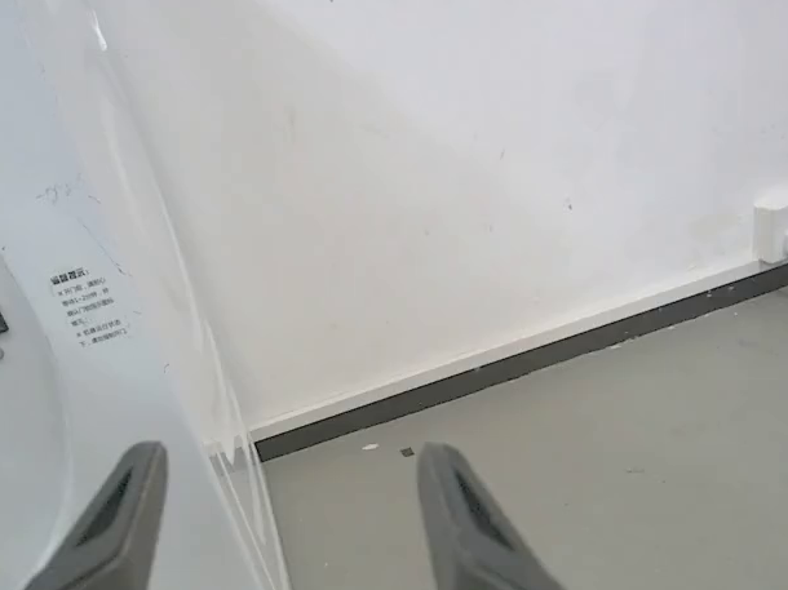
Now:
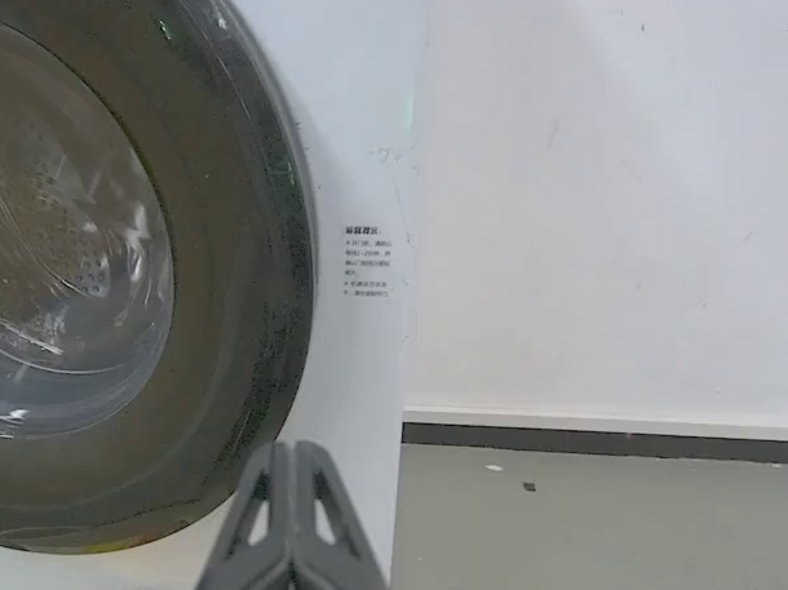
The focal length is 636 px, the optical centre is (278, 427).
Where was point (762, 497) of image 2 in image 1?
[613, 380]
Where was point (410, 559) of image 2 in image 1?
[316, 568]
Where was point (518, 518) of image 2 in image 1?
[406, 487]
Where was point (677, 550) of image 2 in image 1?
[556, 459]
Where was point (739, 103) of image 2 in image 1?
[442, 37]
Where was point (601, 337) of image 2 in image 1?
[414, 291]
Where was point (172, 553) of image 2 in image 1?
out of view
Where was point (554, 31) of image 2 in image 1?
[250, 26]
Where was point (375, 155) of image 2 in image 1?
[43, 197]
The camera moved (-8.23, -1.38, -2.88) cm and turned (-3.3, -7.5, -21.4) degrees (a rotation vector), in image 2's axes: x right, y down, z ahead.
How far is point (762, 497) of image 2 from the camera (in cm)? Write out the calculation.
In image 1: (613, 380)
Lens distortion: too large to triangulate
Depth by eye ≈ 91.3 cm
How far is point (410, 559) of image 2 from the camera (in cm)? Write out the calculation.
In image 1: (316, 568)
Lens distortion: small
Without the rotation = (316, 568) rotated by (3.3, 7.5, 21.4) degrees = (350, 552)
Parallax in x = 350 - 410 = -60 px
Pixels from centre = 350 - 278 = 72 px
Depth = (focal length · move right - pixels from centre · move ahead) / parallax = (636 · (-8.23) - 72 · (-2.88)) / (-60) = (-5234.28 - (-207.36)) / (-60) = -5026.92 / (-60) = 83.8 cm
